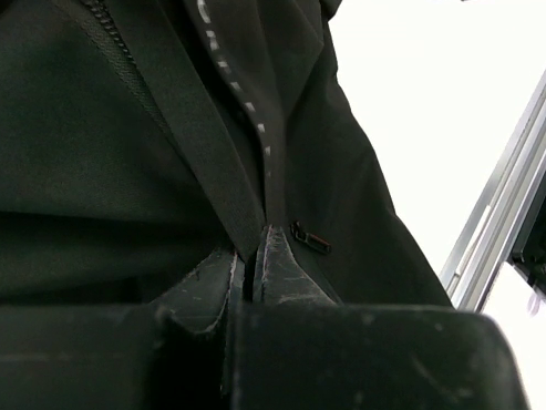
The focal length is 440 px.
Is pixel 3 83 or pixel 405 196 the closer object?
pixel 3 83

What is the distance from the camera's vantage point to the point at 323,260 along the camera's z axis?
263mm

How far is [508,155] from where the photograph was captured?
0.401 m

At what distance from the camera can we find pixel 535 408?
1.204 ft

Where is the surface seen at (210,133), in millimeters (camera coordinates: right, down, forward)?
(-16, -19, 115)

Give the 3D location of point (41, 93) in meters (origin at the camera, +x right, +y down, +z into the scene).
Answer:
(-0.062, -0.030, 0.114)

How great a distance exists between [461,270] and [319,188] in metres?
0.168

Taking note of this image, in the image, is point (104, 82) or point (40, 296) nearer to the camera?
point (104, 82)

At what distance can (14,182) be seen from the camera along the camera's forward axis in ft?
0.396

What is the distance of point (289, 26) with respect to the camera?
8.39 inches

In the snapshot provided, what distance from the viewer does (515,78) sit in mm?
416

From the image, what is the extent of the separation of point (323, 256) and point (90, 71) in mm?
182

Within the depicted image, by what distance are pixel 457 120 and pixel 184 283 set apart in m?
0.345

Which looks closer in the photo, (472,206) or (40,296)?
(40,296)

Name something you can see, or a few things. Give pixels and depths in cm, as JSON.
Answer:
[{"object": "zipper teeth", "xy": [94, 4], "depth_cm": 10.3}, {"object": "aluminium frame rail", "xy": [526, 171], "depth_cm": 40.2}]

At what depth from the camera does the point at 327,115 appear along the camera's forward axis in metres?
0.268

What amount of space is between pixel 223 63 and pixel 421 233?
252mm

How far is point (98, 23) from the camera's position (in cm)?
10.5
